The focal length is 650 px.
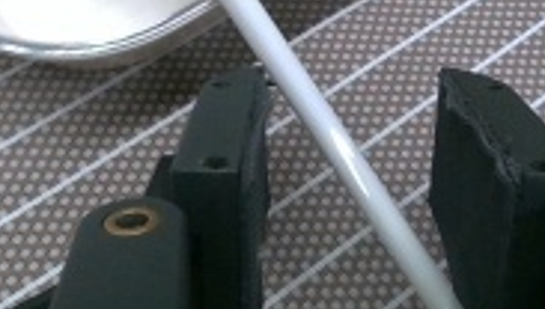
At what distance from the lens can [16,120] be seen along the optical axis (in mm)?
121

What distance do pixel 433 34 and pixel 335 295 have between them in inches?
2.23

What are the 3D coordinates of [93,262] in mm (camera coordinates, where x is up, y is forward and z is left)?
(-11, 66, 18)

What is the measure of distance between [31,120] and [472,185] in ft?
0.26

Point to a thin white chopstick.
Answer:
(311, 102)

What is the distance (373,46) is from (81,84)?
57 millimetres

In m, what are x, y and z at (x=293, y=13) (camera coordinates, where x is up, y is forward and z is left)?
(0.029, 0.130, -0.004)

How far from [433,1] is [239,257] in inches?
3.16

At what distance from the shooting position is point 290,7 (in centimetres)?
13.1

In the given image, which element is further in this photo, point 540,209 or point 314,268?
point 314,268

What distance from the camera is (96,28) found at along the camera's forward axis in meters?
0.13

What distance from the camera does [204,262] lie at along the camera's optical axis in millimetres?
77

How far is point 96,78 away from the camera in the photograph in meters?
0.12

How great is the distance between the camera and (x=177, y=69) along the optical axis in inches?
4.93

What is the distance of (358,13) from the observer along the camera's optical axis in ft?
0.43

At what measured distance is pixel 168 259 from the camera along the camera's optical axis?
0.220 feet

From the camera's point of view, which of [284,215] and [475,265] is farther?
[284,215]

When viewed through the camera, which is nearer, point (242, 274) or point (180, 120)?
point (242, 274)
